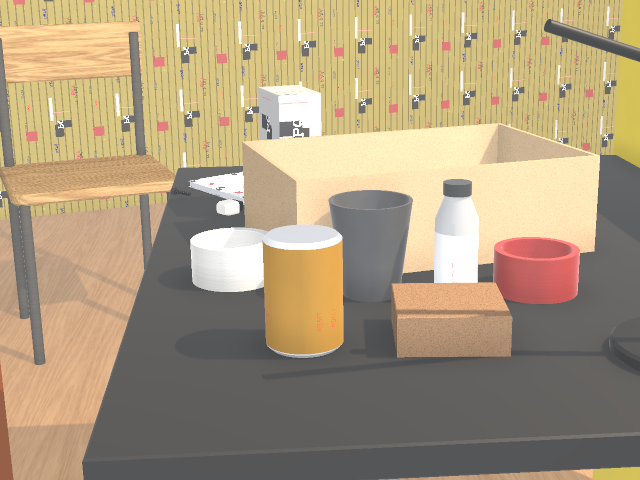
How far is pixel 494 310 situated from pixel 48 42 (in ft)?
7.240

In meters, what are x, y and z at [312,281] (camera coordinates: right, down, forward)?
(-0.007, 0.037, 0.908)

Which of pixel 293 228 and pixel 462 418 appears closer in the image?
pixel 462 418

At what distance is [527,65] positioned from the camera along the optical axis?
15.965 feet

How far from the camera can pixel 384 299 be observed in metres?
1.079

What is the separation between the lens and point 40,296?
125.59 inches

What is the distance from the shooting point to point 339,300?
3.063 ft

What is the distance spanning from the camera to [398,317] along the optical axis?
3.007 ft

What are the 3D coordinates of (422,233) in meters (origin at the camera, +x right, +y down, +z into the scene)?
(0.119, -0.008, 1.165)

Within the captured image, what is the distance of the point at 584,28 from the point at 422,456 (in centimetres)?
450.1

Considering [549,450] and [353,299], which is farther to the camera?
[353,299]

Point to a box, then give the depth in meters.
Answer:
(450, 320), 0.916 meters

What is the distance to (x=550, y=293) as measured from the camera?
3.473 feet

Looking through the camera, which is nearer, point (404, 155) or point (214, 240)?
point (214, 240)

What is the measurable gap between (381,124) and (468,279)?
11.973 ft

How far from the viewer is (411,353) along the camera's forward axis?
36.43 inches

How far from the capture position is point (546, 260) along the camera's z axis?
104.8 centimetres

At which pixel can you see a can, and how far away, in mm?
(303,290), 909 mm

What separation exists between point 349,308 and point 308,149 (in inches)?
14.48
